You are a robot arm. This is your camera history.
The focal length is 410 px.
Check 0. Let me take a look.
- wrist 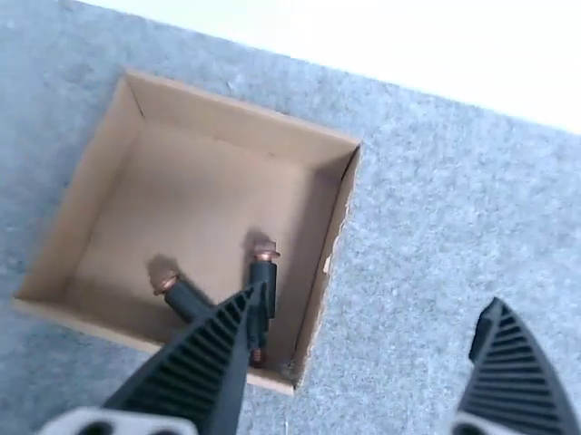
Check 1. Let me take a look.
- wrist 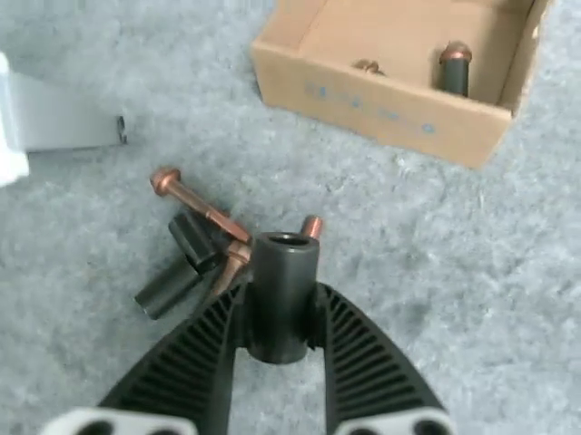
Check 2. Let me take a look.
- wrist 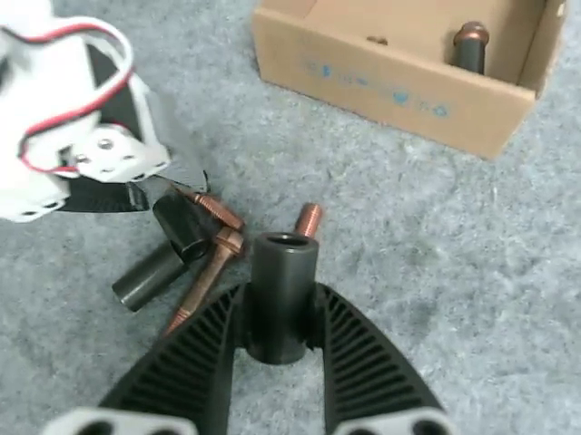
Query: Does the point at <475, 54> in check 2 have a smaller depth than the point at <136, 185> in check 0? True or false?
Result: True
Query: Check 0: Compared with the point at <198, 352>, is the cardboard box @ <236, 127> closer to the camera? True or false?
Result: False
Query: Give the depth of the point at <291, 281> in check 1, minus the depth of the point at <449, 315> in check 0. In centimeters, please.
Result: -15.9 cm
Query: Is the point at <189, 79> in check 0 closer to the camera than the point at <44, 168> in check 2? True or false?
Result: False
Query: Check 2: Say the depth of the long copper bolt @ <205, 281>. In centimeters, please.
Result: 20.2 cm
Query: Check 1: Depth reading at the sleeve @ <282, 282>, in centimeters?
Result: 11.7 cm
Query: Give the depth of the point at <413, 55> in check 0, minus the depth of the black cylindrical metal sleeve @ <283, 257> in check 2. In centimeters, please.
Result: 18.0 cm
